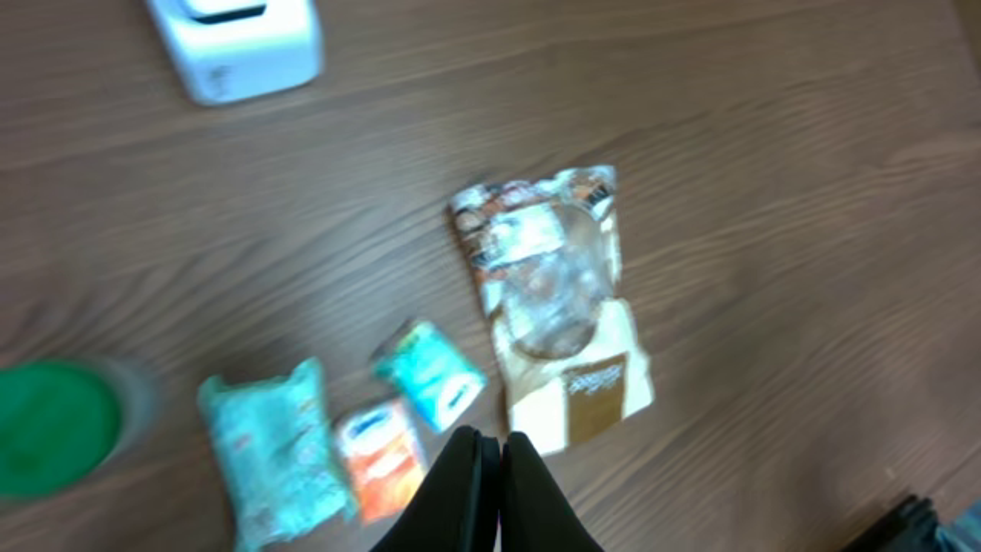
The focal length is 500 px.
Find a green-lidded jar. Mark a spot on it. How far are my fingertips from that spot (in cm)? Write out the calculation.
Where the fingertips would meet: pixel (487, 453), depth ≈ 9.5 cm
Green-lidded jar: pixel (77, 405), depth ≈ 25.3 cm
Ahead = object depth − fingertip depth = 25.3 − 9.5 = 15.8 cm
Right of the fingertips ≈ -21.2 cm
Down from the fingertips ≈ 3.2 cm
Total distance = √(ahead² + right² + down²) = √(15.8² + (-21.2)² + 3.2²) = 26.6 cm
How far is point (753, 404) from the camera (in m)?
0.51
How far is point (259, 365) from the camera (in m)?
0.36
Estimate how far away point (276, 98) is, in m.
0.38
